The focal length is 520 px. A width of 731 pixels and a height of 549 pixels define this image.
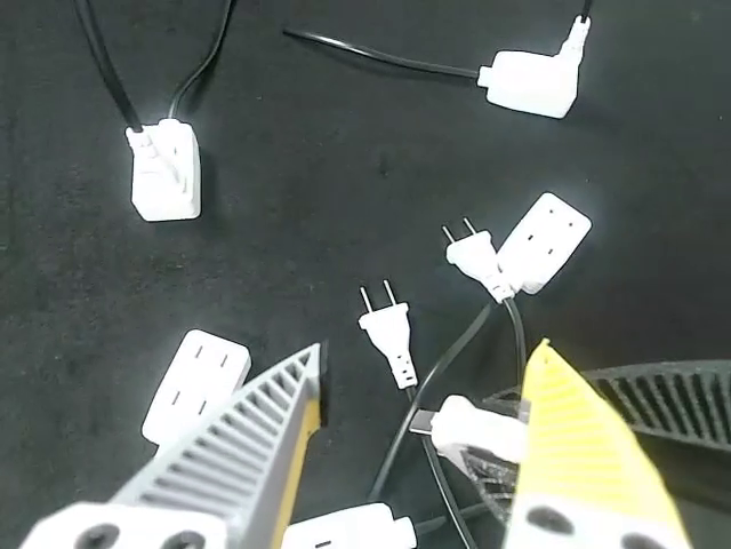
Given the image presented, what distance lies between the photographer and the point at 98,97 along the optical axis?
299 mm

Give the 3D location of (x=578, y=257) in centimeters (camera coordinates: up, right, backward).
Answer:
(0.6, 12.2, -28.4)

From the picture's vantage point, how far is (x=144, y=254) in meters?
0.265

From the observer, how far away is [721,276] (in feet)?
0.940

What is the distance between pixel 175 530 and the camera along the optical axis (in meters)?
0.071

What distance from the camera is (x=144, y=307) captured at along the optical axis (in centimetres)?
25.5

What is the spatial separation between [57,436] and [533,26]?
361mm

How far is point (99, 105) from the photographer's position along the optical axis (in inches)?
11.70

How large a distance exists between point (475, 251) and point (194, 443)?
0.653 ft

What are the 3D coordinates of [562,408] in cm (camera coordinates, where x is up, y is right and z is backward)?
(-2.7, 4.0, -10.1)

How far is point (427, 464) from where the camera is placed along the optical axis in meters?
0.237

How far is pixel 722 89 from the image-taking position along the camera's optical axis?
1.106ft

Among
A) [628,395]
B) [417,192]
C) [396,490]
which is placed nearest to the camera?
[628,395]

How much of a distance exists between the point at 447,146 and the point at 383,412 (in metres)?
0.156

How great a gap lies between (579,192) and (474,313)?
0.329ft

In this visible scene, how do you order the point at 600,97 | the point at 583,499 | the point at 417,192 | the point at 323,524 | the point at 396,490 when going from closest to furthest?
the point at 583,499, the point at 323,524, the point at 396,490, the point at 417,192, the point at 600,97

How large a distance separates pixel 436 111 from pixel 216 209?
0.469ft

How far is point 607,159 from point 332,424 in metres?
0.221

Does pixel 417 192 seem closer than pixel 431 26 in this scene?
Yes

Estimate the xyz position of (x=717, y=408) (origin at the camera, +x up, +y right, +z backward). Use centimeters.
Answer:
(-3.1, 8.1, -11.6)

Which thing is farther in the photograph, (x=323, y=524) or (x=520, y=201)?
(x=520, y=201)

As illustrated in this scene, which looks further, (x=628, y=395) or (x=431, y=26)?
(x=431, y=26)

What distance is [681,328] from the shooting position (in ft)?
0.896
